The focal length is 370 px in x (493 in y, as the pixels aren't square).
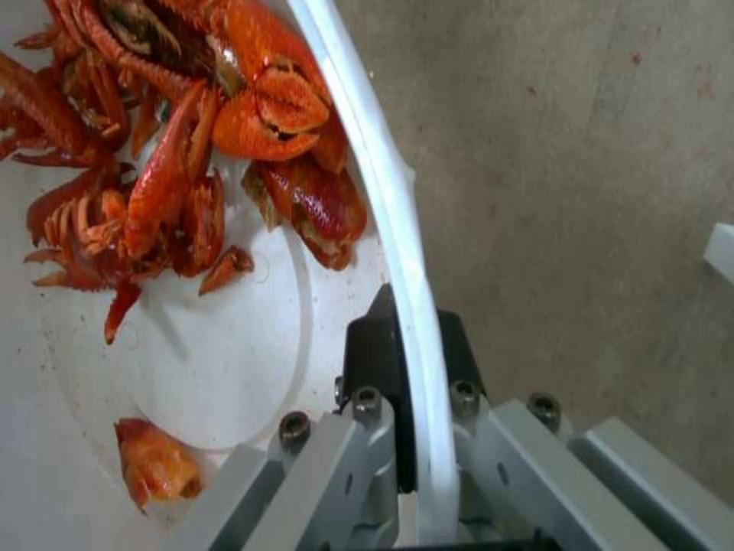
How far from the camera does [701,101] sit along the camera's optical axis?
23.35 inches

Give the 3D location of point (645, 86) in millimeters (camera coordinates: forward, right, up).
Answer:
(604, 453, 229)

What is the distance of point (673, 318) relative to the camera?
0.673m

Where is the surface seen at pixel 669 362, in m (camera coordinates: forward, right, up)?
(0.692, 0.563, -0.123)

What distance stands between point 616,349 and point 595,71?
383 mm

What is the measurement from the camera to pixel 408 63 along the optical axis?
2.214 ft

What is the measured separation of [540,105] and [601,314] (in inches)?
12.34

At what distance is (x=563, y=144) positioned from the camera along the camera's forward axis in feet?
2.129

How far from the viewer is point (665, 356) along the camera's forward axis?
691 mm

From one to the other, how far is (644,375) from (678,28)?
17.79 inches

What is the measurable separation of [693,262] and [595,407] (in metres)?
0.262

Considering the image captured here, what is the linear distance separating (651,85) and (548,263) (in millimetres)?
265

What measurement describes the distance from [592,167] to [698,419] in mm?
426

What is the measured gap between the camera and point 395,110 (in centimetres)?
69.8

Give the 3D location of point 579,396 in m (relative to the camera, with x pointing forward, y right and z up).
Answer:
(0.747, 0.427, -0.184)

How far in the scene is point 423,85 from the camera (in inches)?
26.69

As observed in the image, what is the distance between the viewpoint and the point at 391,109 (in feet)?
2.295

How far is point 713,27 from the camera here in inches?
22.40
